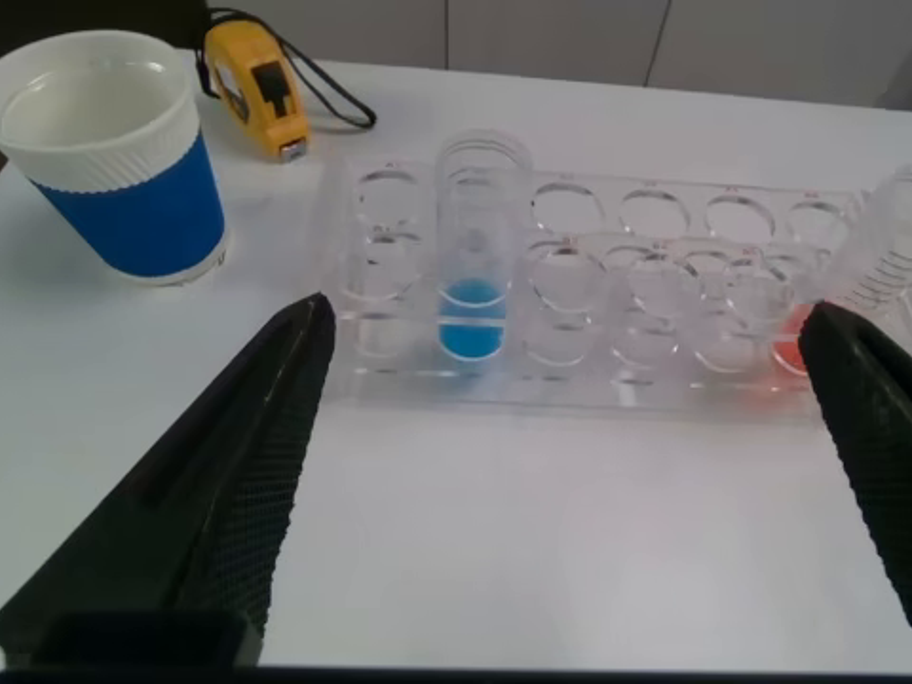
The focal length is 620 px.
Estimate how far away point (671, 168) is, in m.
0.374
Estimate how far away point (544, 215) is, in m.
0.257
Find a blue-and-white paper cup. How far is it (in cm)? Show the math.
Position in the image: (84, 101)
Opposite edges: (58, 208), (191, 77)
Size in the image = √((191 − 58)² + (208 − 77)²) = 187 px
Actual size ≈ 7.5 cm
Distance from the camera = focal length × actual size ÷ size in the image = 620 × 7.5 ÷ 187 = 24.9 cm
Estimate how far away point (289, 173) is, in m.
0.346
